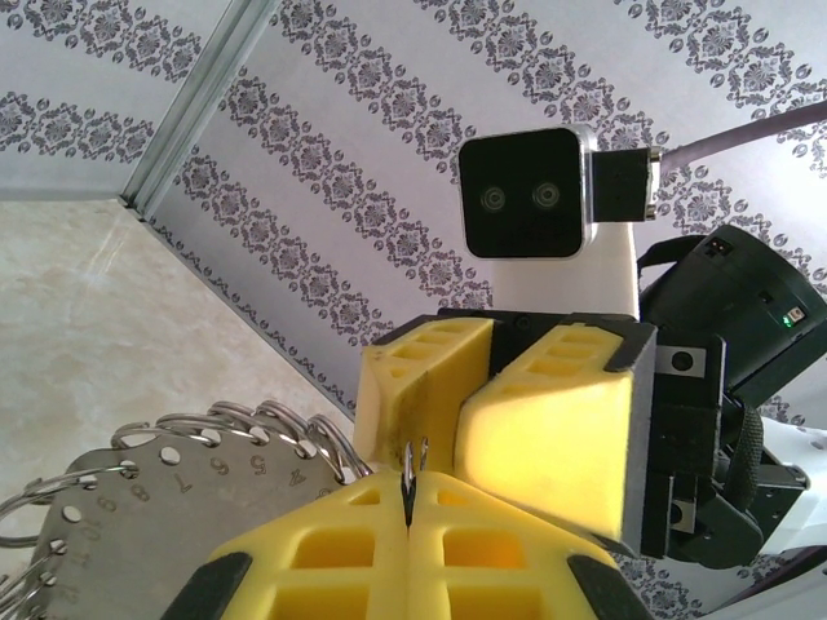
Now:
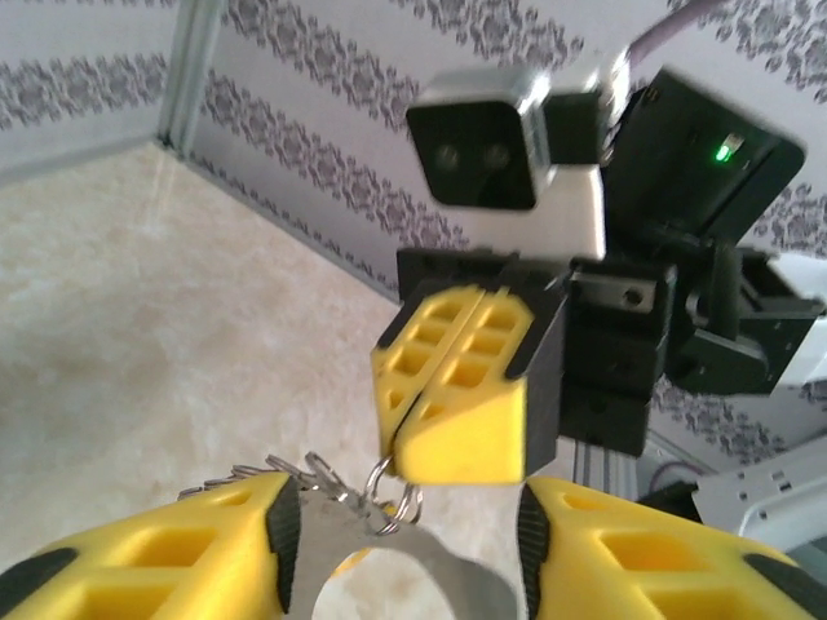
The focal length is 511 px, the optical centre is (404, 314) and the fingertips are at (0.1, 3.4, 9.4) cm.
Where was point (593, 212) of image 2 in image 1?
[631, 285]
